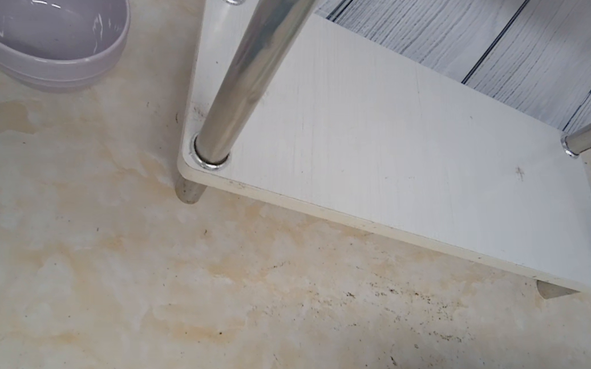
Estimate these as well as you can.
Tell me how far it is between pixel (576, 335) and pixel (150, 115).
A. 0.973 m B. 0.174 m C. 0.549 m D. 0.309 m
C
Is pixel (589, 33) nearer the camera than pixel (95, 230), or is it the reverse?
A. pixel (95, 230) B. pixel (589, 33)
A
How far is pixel (576, 335) from where the picture was taken?
A. 0.510 m B. 0.240 m
A
